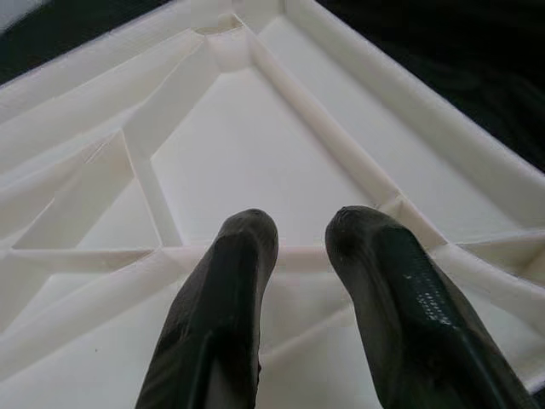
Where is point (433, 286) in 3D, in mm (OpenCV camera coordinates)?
(27, 15, 60)

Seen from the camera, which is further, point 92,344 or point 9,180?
point 9,180

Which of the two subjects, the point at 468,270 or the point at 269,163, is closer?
the point at 468,270

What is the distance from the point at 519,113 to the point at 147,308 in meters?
0.20

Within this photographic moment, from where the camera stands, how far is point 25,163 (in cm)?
20.7

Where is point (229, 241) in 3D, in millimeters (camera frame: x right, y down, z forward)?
(-10, 8, 76)

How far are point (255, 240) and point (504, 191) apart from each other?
10.4 cm

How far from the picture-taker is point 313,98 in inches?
7.05

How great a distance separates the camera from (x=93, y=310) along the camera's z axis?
14.8 centimetres

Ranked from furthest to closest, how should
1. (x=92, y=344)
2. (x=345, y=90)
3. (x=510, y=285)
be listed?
(x=345, y=90)
(x=92, y=344)
(x=510, y=285)

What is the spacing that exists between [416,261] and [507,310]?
7.6 centimetres

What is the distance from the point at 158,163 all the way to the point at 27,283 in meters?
0.09

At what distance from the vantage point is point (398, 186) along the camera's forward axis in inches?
5.70

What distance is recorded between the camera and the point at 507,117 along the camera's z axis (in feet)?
0.55

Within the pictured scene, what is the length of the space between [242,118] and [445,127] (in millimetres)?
103

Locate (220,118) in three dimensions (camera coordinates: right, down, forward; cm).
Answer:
(-3.2, -4.9, 19.8)

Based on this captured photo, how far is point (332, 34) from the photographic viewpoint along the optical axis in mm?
198

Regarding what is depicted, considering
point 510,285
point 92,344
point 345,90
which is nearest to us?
point 510,285

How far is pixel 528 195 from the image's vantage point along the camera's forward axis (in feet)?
0.41

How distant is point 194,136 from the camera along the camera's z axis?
0.642ft

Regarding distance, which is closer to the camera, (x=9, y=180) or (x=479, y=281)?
(x=479, y=281)

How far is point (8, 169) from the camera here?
8.02 inches

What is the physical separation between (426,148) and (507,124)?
4.7 cm
